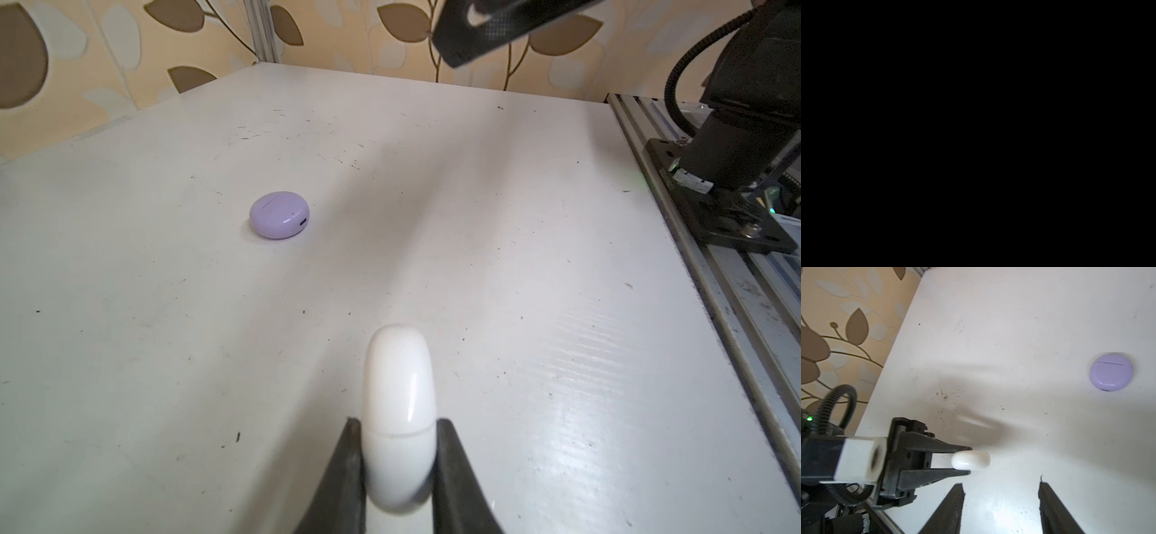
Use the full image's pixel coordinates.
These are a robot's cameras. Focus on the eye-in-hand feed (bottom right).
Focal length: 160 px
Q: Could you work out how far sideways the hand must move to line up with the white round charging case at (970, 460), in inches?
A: Left: 1.3 in
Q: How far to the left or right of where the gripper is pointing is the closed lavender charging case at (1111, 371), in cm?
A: Right: 14.7 cm
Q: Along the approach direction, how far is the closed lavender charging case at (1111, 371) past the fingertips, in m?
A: ~0.138 m
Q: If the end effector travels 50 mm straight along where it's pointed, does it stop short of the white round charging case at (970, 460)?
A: Yes
